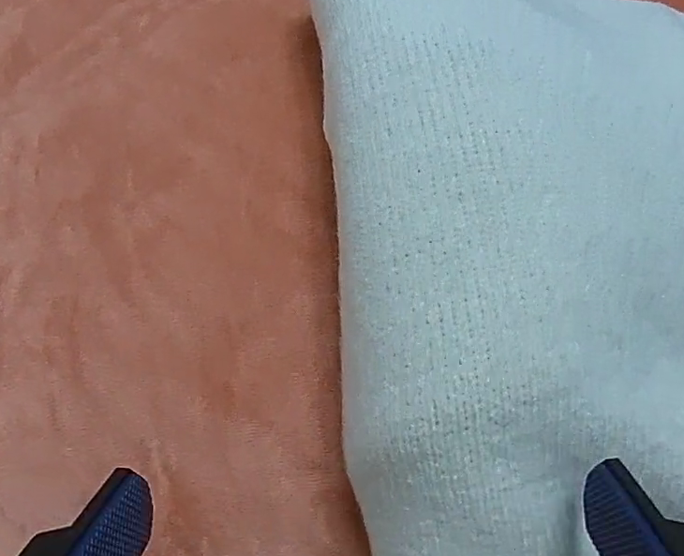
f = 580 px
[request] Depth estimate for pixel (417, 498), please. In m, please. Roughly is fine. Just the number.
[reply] 0.12
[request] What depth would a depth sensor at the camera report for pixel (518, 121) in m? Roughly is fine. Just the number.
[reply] 0.15
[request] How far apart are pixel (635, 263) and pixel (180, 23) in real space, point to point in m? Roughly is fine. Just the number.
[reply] 0.24
